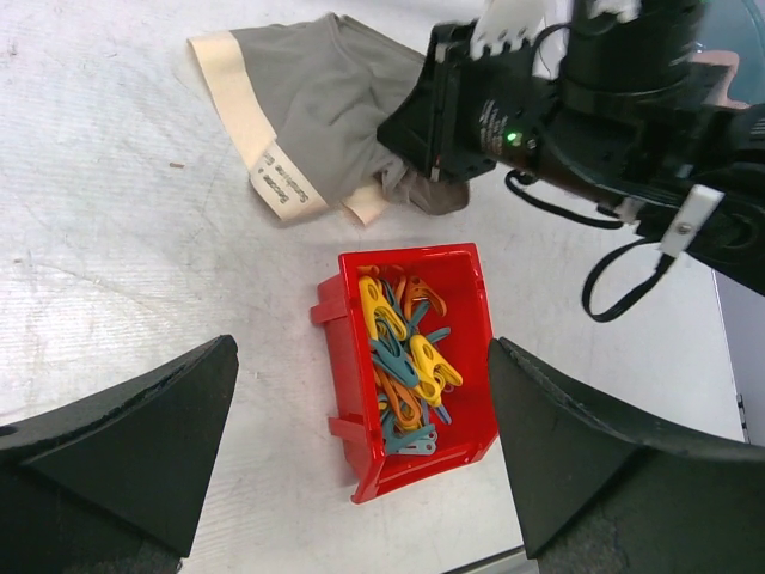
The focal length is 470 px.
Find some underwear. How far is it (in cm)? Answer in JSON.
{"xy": [311, 96], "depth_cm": 41.4}
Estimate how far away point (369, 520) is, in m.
0.380
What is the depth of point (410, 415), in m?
0.368
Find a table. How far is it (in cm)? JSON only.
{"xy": [108, 275], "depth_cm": 32.4}
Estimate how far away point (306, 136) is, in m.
0.394
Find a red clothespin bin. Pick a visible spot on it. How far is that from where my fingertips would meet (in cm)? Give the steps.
Where the fingertips would meet: pixel (364, 346), depth ≈ 14.9 cm
Red clothespin bin: pixel (407, 255), depth ≈ 34.6 cm
Ahead = object depth - fingertip depth = 34.6 - 14.9 = 19.7 cm
Right of the fingertips ≈ 2.5 cm
Down from the fingertips ≈ -4.4 cm
Total distance = sqrt(ahead^2 + right^2 + down^2) = sqrt(19.7^2 + 2.5^2 + (-4.4)^2) = 20.3 cm
